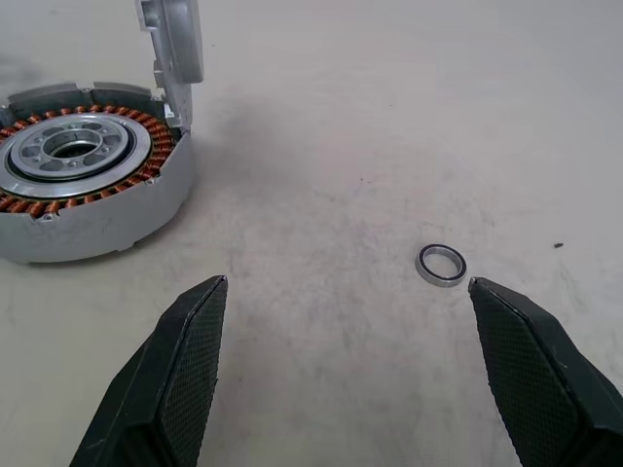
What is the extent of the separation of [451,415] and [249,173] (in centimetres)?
12.5

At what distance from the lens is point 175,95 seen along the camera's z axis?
0.129 meters

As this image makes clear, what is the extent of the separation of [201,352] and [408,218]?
11.0 cm

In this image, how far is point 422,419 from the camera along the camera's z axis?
10.5 centimetres

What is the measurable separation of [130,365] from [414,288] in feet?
0.330

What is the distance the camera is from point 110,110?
0.559ft

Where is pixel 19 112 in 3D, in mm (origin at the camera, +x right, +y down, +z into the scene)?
(-125, -52, 164)

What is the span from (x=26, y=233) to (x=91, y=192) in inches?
0.95

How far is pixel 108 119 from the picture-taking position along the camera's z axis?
0.536 ft

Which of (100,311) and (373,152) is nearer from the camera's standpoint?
(100,311)

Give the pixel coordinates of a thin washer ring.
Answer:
[442, 264]

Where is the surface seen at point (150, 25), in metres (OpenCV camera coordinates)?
(-0.048, -0.063, 0.116)

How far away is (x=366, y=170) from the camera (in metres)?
0.182

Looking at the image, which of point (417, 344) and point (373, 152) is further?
point (373, 152)

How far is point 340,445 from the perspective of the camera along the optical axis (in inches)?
3.90

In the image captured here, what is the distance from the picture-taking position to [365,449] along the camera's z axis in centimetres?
9.9

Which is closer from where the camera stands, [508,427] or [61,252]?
[508,427]

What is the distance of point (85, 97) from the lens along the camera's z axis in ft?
0.570
